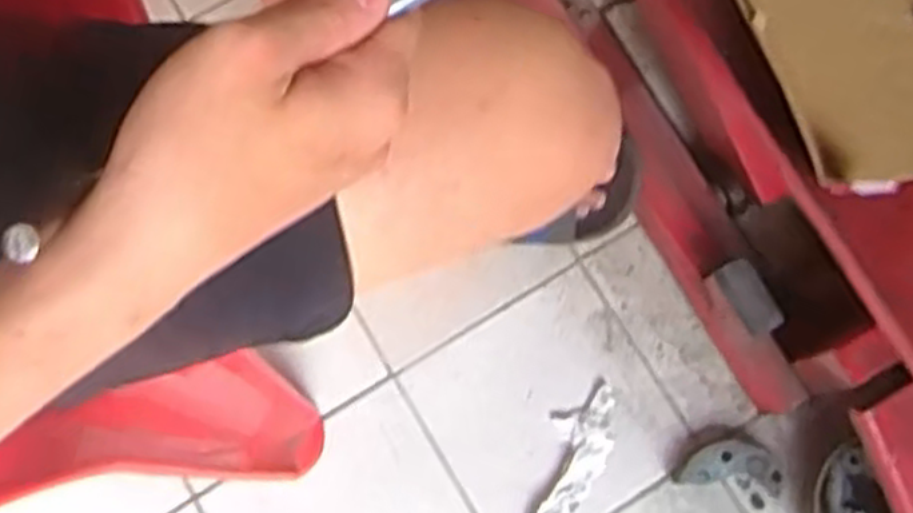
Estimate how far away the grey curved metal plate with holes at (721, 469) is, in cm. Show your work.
Edges: (673, 473), (782, 489)
Physical size ≈ 9.3 cm
Size in the image = √((782 - 673)² + (489 - 473)²) = 110 px
Focal length ≈ 990 px
Distance = focal length · physical size / size in the image = 990 · 9.3 / 110 = 83.7 cm
